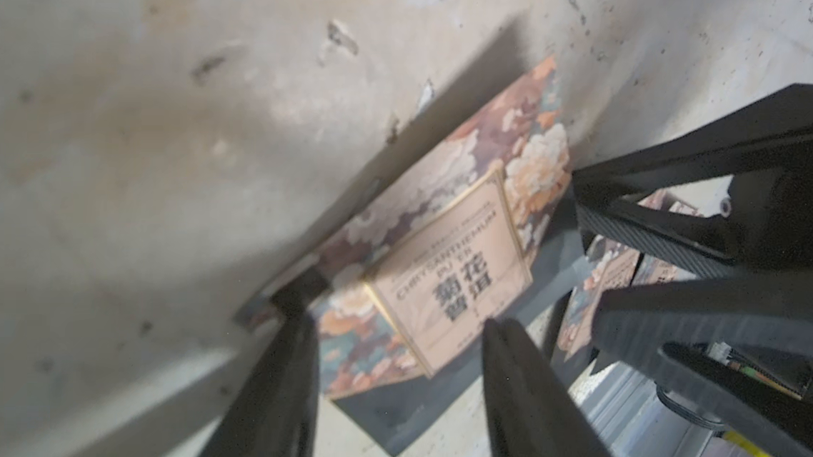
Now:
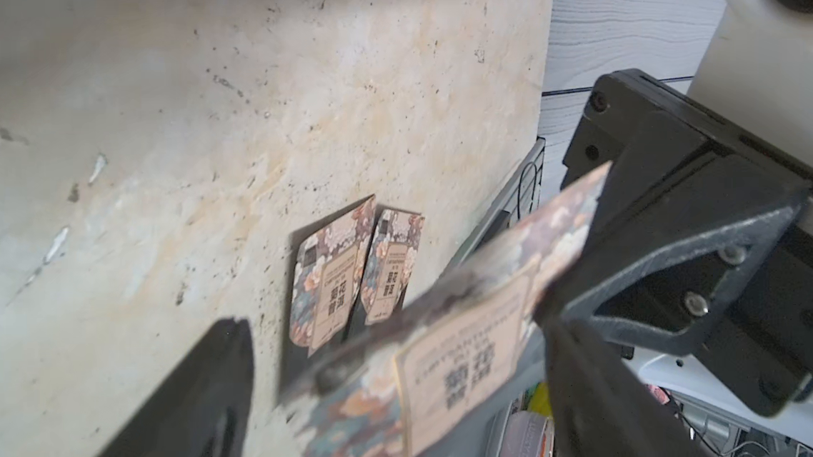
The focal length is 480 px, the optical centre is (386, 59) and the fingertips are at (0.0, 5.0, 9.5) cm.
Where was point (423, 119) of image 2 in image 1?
[739, 87]
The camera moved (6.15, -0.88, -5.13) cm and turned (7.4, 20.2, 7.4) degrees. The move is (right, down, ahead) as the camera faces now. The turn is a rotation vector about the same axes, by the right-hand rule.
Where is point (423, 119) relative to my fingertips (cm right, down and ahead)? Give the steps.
Match in image 1: (739, 87)
Lens distortion: small
With the camera's turn undone = (739, 87) rotated by (-7.4, -20.2, -7.4) degrees = (531, 112)
Disparity in x = 531 - 423 = 108 px
Pixels from centre = 531 - 386 = 145 px
Depth = (focal length * move right - pixels from centre * move ahead) / disparity = (480 * 6.15 - 145 * (-5.13)) / 108 = (2952 - (-743.85)) / 108 = 3695.85 / 108 = 34.2 cm
Right of the camera ≈ 2.6 cm
Down from the camera ≈ 4.0 cm
Offset = (right, down, depth) - fingertips = (2.6, 4.0, 34.2) - (0.0, 5.0, 9.5) = (2.6, -1.0, 24.7) cm
If I closed now, would that point be between the fingertips? no
